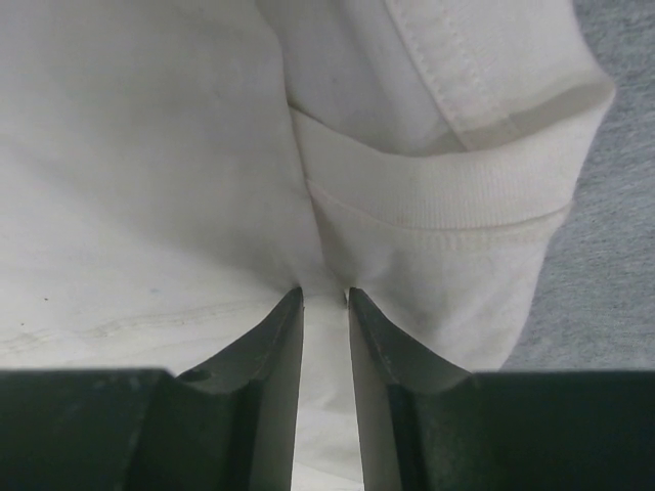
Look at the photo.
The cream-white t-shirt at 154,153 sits 115 mm from the camera.
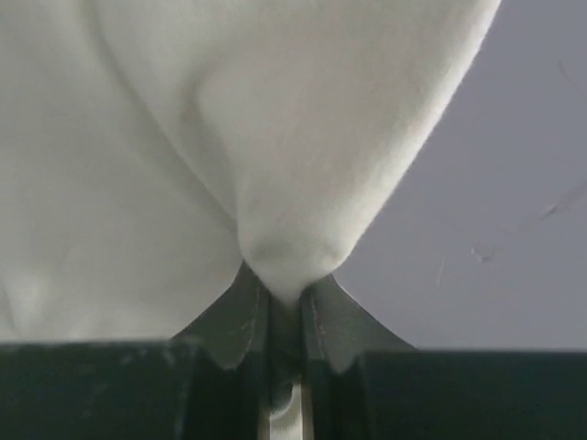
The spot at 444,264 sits 407 mm from the camera.
